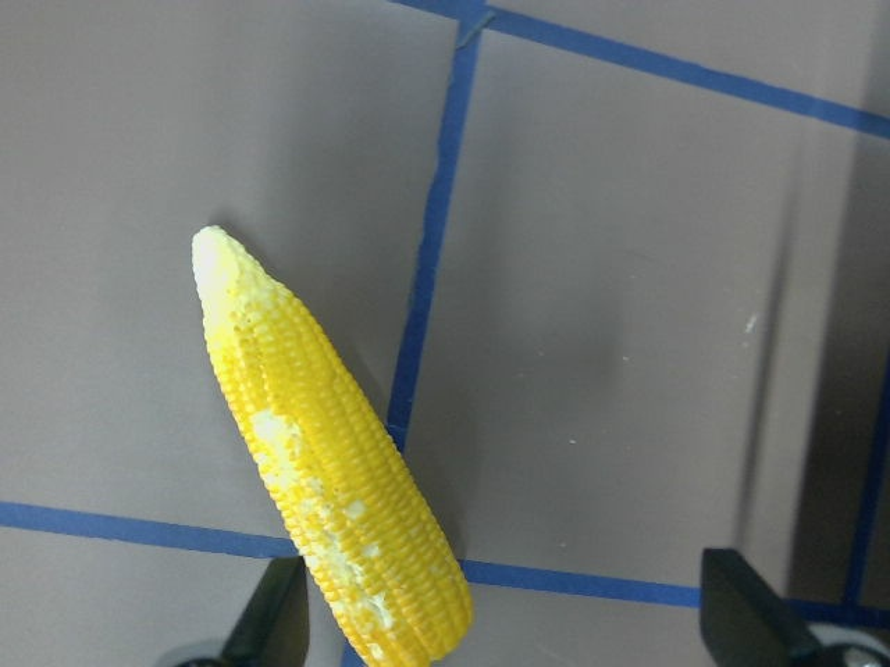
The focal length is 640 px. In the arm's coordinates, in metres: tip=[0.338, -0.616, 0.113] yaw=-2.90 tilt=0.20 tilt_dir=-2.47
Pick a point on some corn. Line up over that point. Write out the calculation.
Corn: at (359, 521)
Going straight down, the gripper lands at: (427, 459)
Error right in the picture ≈ -0.031 m
Error up in the picture ≈ -0.010 m
Picture right, in the arm's axes = (cos(yaw), sin(yaw)) = (cos(-2.90), sin(-2.90)) = (-0.971, -0.239)
Picture up, in the arm's axes = (-sin(yaw), cos(yaw)) = (0.239, -0.971)
Move = error right × picture right + error up × picture up = -0.031 × (-0.971, -0.239) + (-0.010) × (0.239, -0.971) = (0.028, 0.017) m
Target = tip + move = (0.338, -0.616) + (0.028, 0.017) = (0.366, -0.599) m
Length of the move = √(0.028² + 0.017²) = 0.033 m
Lined up before moving (within 0.02 m)? 0.033 ≥ 0.02, so no
